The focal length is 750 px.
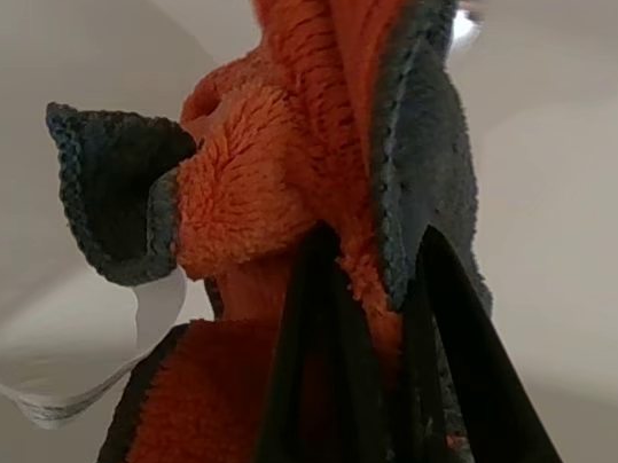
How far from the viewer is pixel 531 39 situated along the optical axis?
354mm

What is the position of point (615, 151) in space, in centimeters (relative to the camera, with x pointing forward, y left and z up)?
(37.5, -15.3, 3.9)

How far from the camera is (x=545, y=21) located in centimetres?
35.3

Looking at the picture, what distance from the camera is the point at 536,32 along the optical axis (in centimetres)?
35.3

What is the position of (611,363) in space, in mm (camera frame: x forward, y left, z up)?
(395, -162, -71)

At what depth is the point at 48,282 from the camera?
0.30m

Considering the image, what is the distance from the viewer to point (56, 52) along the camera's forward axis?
282 mm

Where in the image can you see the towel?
(305, 196)

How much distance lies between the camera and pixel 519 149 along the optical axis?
36.3 cm

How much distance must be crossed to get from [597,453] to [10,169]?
1.015 ft

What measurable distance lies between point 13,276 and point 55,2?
0.10 meters

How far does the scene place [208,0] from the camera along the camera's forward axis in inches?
11.86

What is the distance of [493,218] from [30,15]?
0.22 metres

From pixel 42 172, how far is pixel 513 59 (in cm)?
21.5

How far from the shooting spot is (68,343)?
11.80 inches
